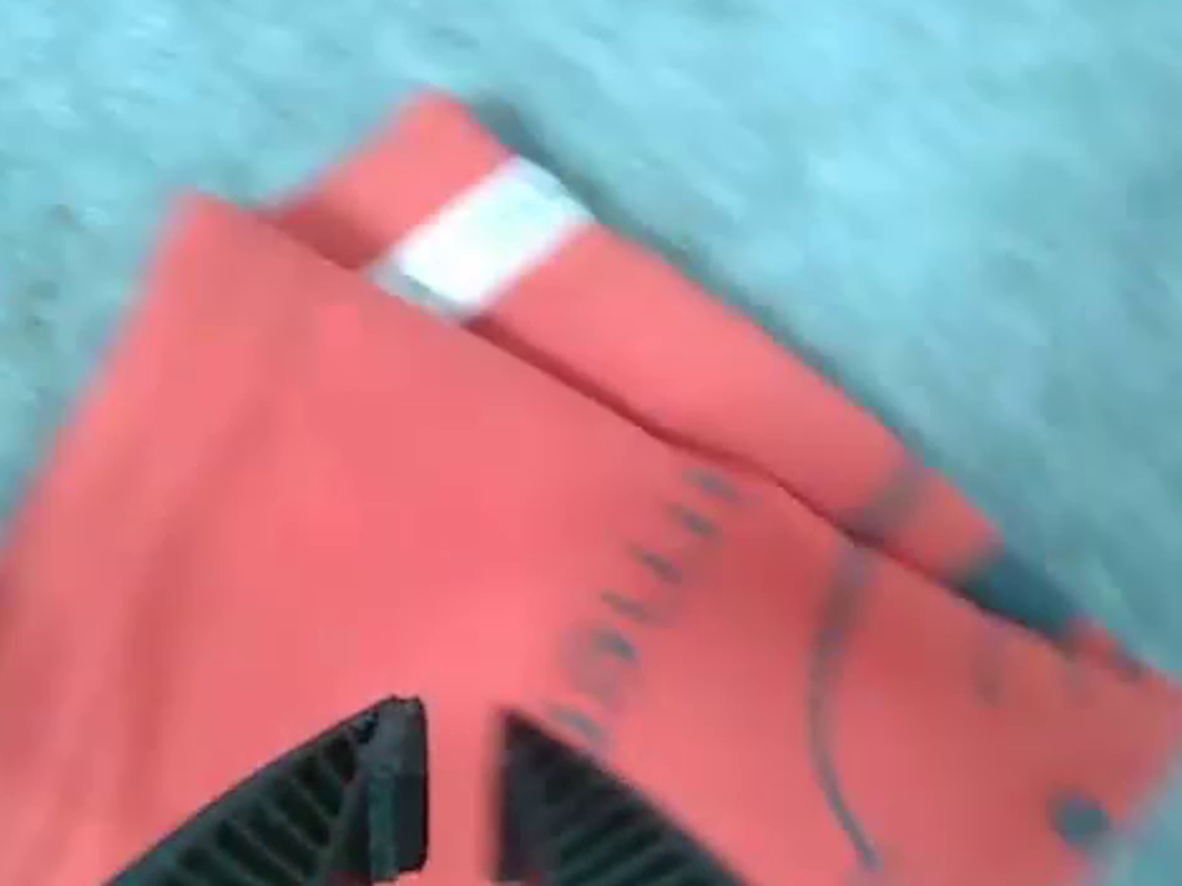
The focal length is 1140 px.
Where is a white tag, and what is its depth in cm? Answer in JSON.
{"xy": [506, 225], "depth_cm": 18.1}
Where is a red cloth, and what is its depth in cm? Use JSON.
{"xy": [589, 508], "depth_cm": 18.7}
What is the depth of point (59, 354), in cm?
18.3
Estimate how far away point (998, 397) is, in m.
0.191
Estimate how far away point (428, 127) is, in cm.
17.8
